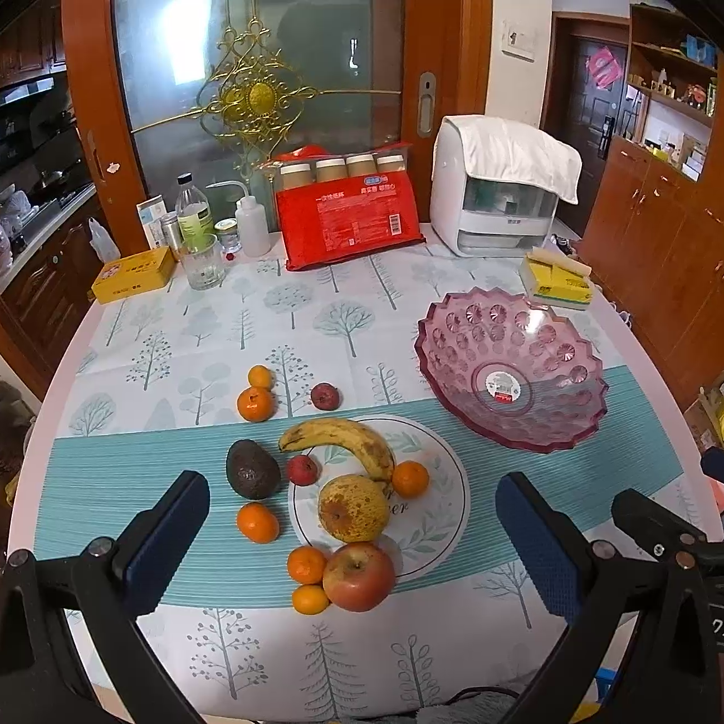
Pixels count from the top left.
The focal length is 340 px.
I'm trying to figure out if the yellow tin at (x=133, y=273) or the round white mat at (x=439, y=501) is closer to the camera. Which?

the round white mat

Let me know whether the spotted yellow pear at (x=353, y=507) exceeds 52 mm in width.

yep

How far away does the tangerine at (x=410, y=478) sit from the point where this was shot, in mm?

approx. 344 mm

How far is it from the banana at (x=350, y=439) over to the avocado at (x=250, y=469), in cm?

approx. 11.5 cm

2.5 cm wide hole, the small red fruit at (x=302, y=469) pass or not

nope

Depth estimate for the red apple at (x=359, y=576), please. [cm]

approx. 26.1 cm

